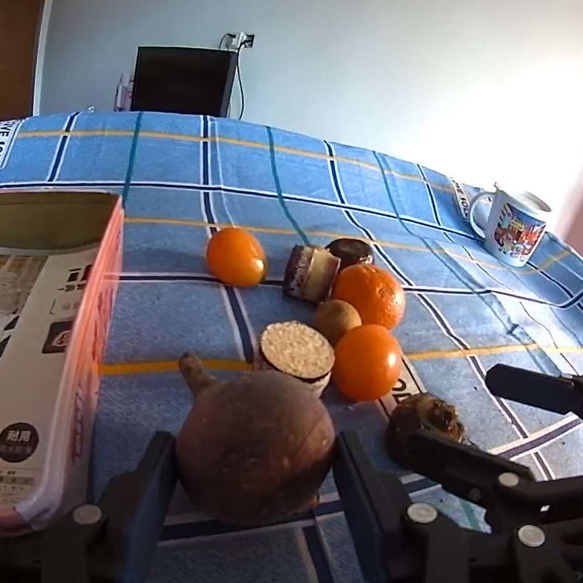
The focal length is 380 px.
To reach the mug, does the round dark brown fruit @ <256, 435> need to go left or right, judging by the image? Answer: Right.
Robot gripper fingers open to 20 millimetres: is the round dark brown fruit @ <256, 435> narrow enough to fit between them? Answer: Nope.
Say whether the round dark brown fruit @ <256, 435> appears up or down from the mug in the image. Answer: Down.
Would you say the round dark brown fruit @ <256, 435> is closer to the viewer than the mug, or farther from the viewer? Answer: Closer.
